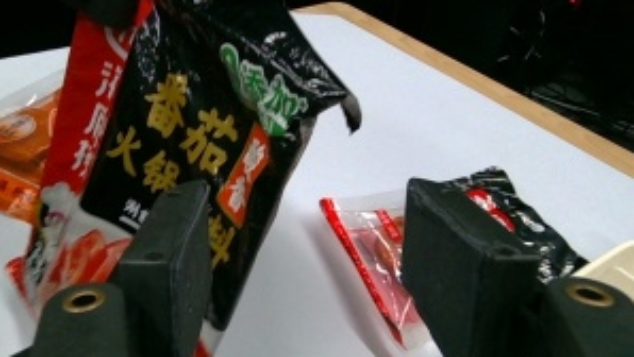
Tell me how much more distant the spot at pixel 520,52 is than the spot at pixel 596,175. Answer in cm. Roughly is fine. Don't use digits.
one hundred forty-one centimetres

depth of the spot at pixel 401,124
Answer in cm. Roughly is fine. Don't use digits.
forty-four centimetres

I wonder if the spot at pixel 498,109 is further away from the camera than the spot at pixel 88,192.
yes

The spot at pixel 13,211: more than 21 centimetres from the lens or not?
yes

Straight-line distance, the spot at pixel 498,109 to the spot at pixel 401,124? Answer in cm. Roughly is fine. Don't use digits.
eleven centimetres

